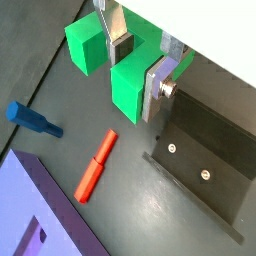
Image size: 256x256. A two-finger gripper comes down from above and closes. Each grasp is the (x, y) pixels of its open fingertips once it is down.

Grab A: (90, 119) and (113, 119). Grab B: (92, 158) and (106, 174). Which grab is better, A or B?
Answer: B

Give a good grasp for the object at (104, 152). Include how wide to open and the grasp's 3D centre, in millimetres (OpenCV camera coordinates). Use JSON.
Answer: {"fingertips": [[90, 157], [108, 175]], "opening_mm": 40, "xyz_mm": [-43, 47, 262]}

